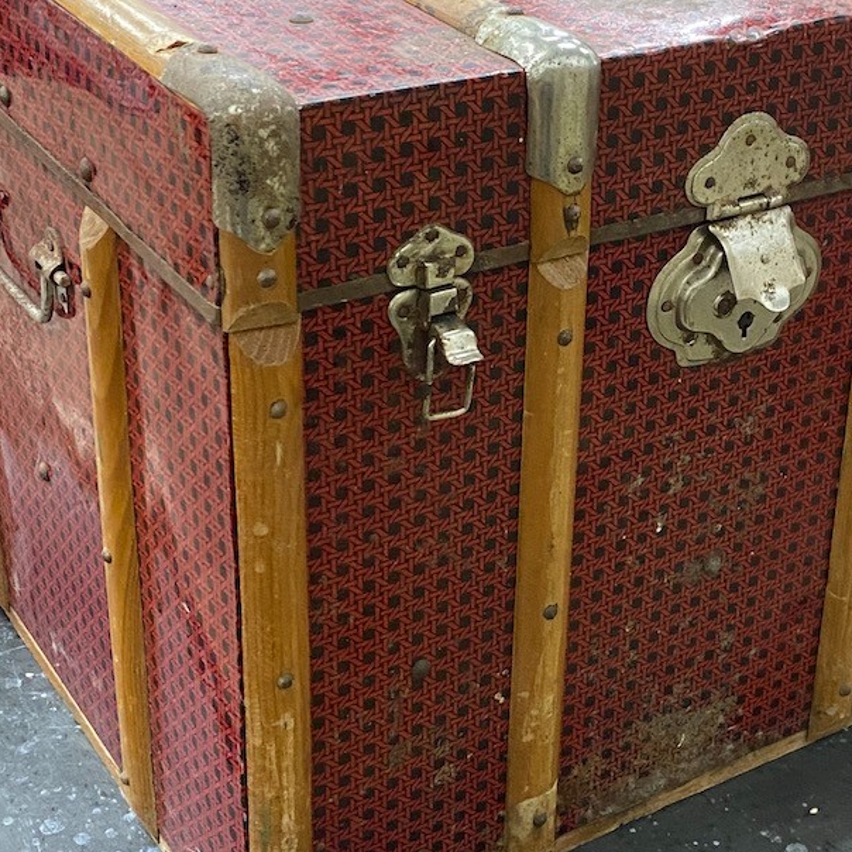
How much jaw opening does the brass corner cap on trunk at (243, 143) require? Just about 0.05 m.
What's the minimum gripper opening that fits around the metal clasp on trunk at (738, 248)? Best guess: 0.08 m.
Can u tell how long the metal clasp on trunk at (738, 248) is Maybe 0.15 m.
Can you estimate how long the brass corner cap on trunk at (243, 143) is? Roughly 0.10 m at its longest.
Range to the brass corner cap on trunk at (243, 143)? Around 1.17 m.
